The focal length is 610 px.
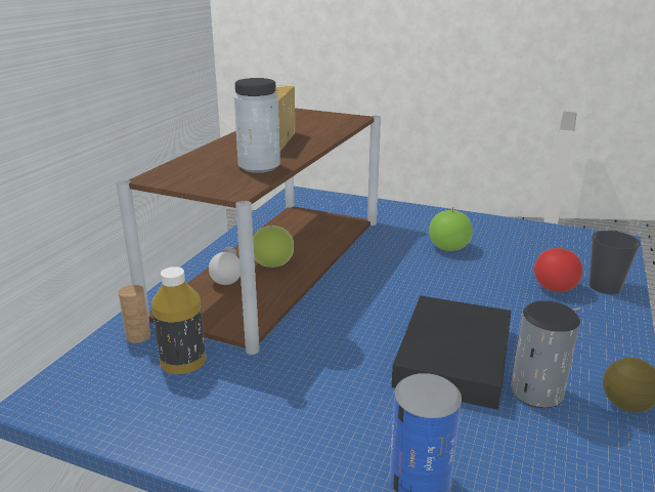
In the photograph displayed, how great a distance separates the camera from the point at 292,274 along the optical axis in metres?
1.063

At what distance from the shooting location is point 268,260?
105.2cm

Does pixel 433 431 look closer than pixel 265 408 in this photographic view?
Yes

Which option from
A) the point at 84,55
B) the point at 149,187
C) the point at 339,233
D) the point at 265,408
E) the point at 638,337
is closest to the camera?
the point at 265,408

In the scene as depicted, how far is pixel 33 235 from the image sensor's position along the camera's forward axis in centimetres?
102.0

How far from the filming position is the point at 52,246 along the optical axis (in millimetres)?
1064

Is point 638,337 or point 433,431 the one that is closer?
point 433,431

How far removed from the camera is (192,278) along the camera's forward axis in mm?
1066

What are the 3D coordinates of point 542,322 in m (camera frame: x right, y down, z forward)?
(0.254, 0.090, 0.719)

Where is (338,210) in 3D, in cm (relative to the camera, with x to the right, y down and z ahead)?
(2.4, -7.8, 134.6)

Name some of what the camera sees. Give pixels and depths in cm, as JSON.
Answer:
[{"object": "bottle", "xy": [178, 324], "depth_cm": 79.1}, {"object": "can", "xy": [544, 354], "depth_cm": 72.7}, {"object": "bulb", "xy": [225, 267], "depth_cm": 99.5}, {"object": "cup", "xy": [611, 260], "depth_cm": 98.6}]

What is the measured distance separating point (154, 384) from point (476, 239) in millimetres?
695

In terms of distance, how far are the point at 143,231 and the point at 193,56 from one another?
0.407 metres

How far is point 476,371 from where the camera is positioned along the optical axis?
2.532ft

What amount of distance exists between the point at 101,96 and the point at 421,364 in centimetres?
75.9

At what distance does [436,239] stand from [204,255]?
1.435 ft

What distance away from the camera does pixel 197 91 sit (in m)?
1.395

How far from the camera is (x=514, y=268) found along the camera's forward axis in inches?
43.44
